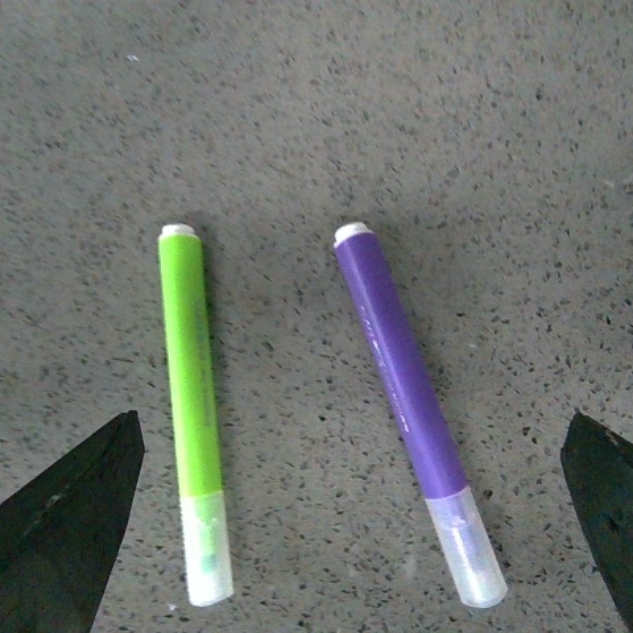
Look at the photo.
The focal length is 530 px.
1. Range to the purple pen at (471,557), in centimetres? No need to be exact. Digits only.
16
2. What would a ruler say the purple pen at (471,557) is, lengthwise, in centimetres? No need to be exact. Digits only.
13
